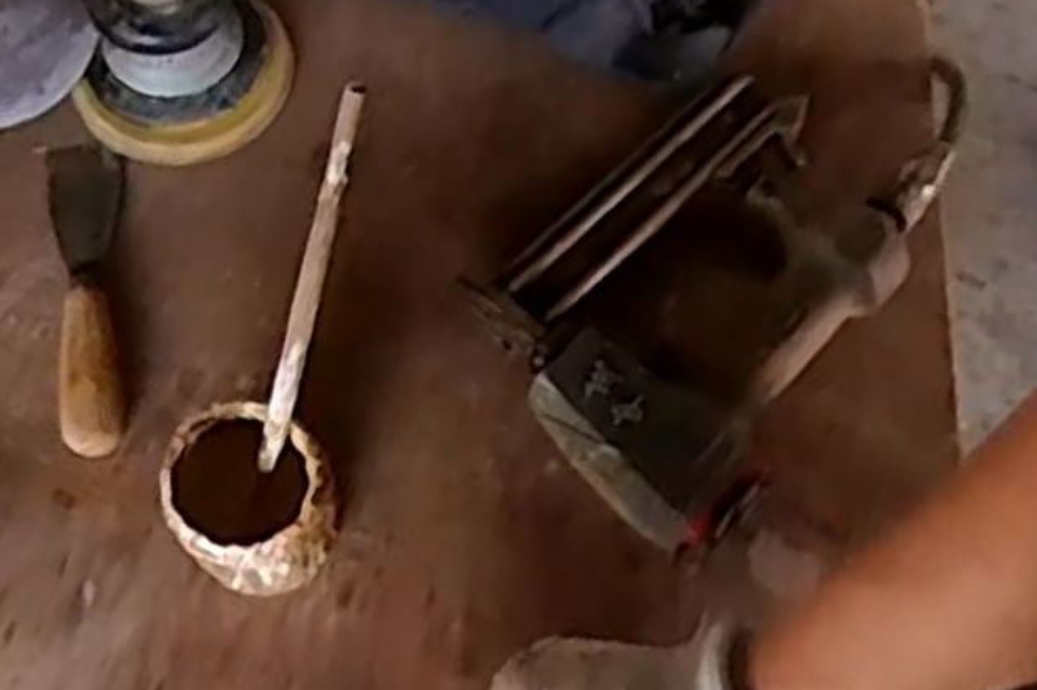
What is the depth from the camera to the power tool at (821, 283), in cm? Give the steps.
Edge pixels: (536, 419), (964, 74)
True size parallel to the image plane ≈ 27.8 cm
Size in the image = √((964 − 536)² + (419 − 74)²) = 550 px
Focal length ≈ 1270 px
Depth = focal length × true size / size in the image = 1270 × 27.8 / 550 = 64.2 cm
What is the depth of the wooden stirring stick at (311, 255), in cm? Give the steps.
Edge pixels: (356, 82), (266, 473)
True size parallel to the image plane ≈ 15.7 cm
Size in the image = √((356 − 266)² + (473 − 82)²) = 401 px
Depth = focal length × true size / size in the image = 1270 × 15.7 / 401 = 49.7 cm
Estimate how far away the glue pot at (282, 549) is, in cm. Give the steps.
Edge pixels: (247, 400), (248, 597)
True size parallel to the image plane ≈ 8.5 cm
Size in the image = √((248 − 247)² + (597 − 400)²) = 197 px
Depth = focal length × true size / size in the image = 1270 × 8.5 / 197 = 54.8 cm
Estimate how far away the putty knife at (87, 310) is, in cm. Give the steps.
Edge pixels: (85, 143), (87, 458)
True size parallel to the image plane ≈ 15.6 cm
Size in the image = √((87 − 85)² + (458 − 143)²) = 315 px
Depth = focal length × true size / size in the image = 1270 × 15.6 / 315 = 62.9 cm
